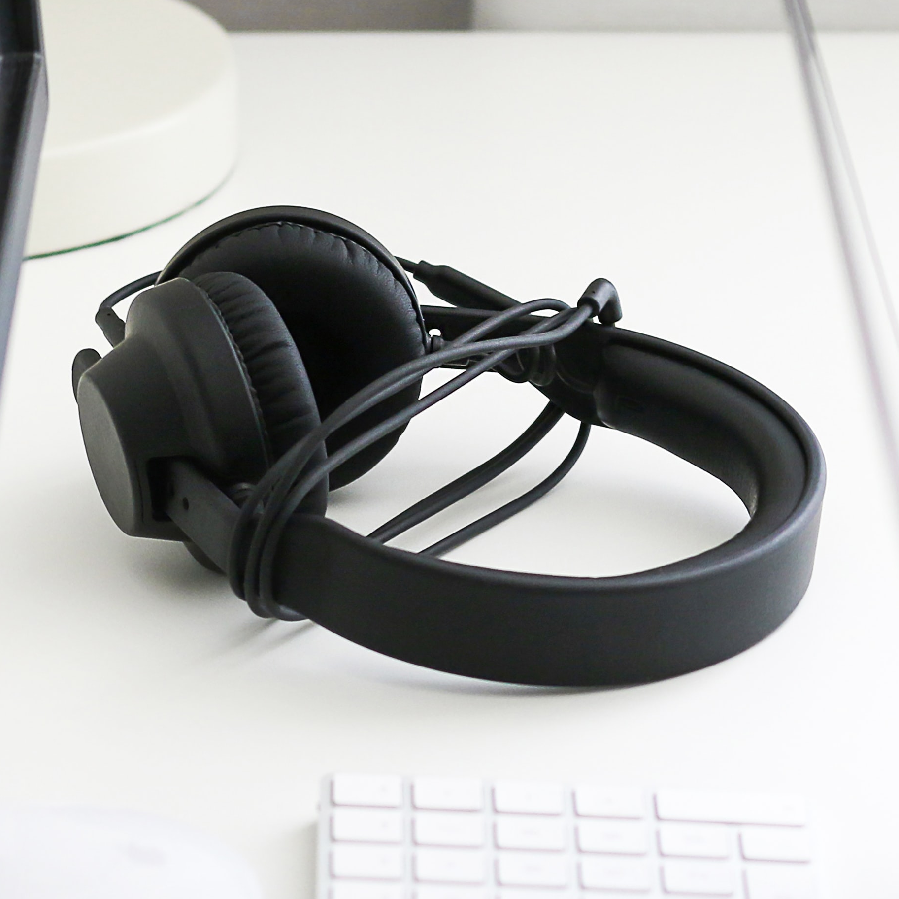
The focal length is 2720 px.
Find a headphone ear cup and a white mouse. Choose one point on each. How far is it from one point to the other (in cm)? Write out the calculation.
Headphone ear cup: at (323, 304), depth ~ 72.7 cm
White mouse: at (82, 882), depth ~ 59.6 cm
Offset across the image ~ 14.1 cm
Depth offset = 72.7 - 59.6 = 13.1 cm
Distance = sqrt(offset across the image**2 + depth offset**2) = sqrt(14.1**2 + 13.1**2) = 19.2 cm
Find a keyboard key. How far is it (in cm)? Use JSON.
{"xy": [730, 806], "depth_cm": 63.2}
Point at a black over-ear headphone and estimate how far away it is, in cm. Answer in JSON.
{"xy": [336, 400], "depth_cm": 73.9}
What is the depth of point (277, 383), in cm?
69.1
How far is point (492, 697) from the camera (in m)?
0.67
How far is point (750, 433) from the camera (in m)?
0.72
